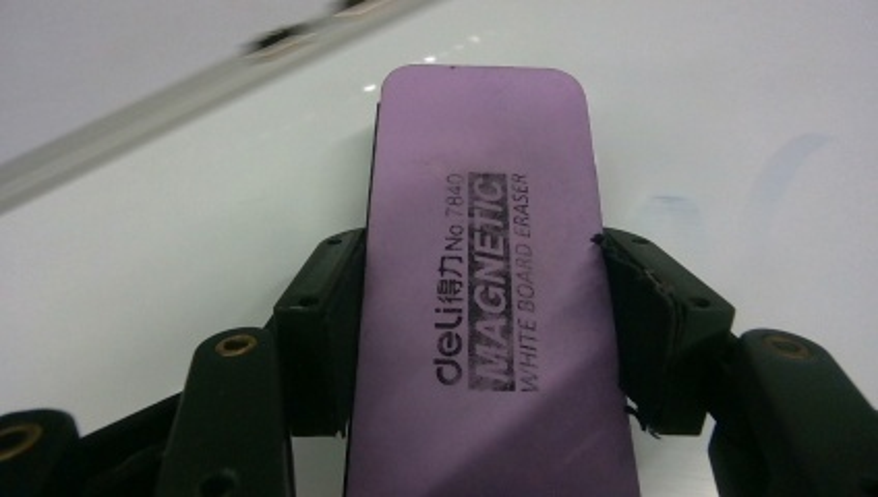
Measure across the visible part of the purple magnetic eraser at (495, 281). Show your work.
Actual size ≈ 4.5 cm
Opposite edges: (365, 281), (605, 281)
Apparent size = 605 - 365 = 240 px
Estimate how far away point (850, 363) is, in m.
0.110
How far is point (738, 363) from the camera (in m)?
0.062
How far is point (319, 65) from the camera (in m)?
0.152
